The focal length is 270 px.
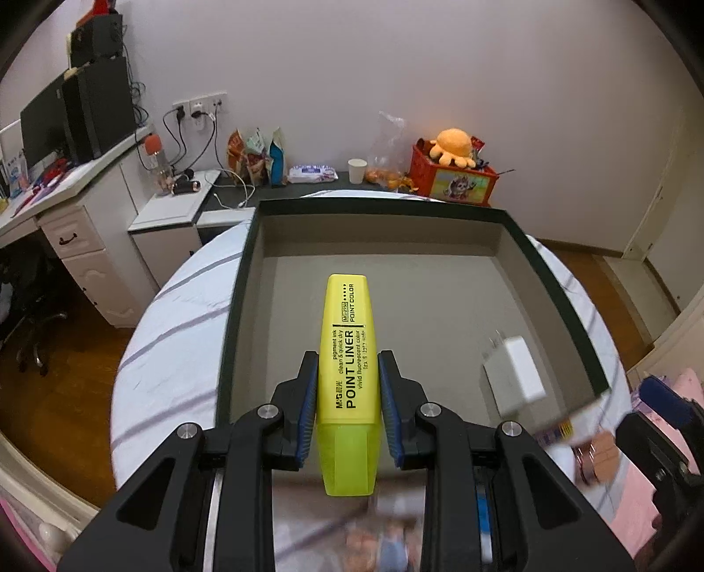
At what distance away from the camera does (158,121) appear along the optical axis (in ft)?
2.58

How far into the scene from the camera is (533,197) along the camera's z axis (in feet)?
4.11

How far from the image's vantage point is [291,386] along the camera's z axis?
3.72 inches

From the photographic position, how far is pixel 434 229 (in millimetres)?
284

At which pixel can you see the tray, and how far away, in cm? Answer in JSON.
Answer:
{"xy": [555, 282], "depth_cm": 20.4}

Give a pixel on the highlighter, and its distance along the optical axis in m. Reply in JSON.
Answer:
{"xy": [348, 352], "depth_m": 0.110}

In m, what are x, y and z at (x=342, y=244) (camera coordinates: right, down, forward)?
(-0.003, -0.048, 0.283)

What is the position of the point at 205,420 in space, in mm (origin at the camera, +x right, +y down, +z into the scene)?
(-102, 96, 162)

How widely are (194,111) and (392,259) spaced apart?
1.07 meters

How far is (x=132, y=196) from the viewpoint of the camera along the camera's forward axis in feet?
2.49

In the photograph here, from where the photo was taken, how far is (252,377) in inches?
7.37

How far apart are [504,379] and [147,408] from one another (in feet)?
0.92

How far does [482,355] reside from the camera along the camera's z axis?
0.696 feet

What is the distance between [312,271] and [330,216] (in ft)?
0.19

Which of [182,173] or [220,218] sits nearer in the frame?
[220,218]

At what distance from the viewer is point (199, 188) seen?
2.944 feet

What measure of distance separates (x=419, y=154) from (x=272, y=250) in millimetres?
943

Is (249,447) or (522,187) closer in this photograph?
(249,447)

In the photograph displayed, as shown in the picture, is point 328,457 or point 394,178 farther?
point 394,178
